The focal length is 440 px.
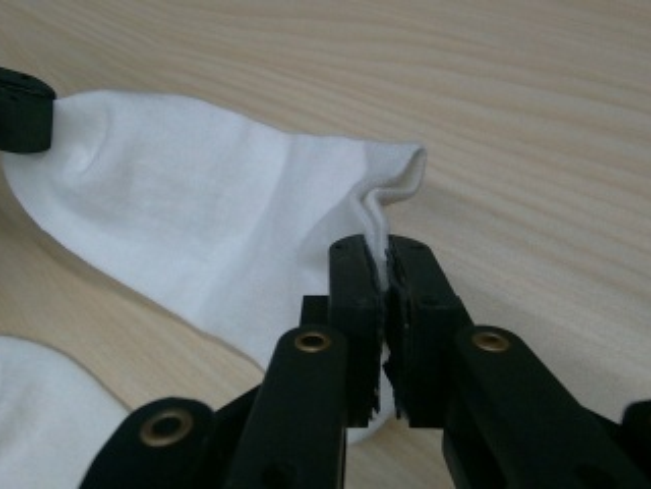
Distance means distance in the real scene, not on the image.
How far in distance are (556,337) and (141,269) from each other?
0.151m

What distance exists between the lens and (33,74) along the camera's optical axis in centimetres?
27.1

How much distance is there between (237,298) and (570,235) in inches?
4.67

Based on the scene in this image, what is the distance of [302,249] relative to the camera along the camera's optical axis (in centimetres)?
15.0

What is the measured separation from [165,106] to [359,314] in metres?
0.141

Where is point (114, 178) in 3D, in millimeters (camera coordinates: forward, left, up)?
(176, 83, 26)

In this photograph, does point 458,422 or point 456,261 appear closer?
point 458,422

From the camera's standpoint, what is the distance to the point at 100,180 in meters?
0.176

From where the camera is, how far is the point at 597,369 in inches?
5.01

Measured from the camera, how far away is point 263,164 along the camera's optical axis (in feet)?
0.575

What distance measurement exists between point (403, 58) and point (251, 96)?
0.246 ft

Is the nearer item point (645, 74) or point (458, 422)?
point (458, 422)

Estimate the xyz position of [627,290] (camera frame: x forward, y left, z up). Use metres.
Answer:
(0.136, -0.095, -0.014)

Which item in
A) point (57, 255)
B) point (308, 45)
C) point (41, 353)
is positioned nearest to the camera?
point (41, 353)

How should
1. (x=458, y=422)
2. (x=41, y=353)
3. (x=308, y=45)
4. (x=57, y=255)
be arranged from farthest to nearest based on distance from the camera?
1. (x=308, y=45)
2. (x=57, y=255)
3. (x=41, y=353)
4. (x=458, y=422)

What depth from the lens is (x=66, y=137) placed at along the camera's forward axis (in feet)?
0.573

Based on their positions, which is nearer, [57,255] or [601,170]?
[601,170]

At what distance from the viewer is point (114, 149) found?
0.176 m

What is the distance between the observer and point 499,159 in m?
0.168

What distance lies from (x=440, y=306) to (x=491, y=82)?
14.7 centimetres

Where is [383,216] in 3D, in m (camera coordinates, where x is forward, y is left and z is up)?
(0.117, -0.015, 0.007)

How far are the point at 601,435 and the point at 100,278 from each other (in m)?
0.183

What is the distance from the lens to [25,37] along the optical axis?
29.4 cm
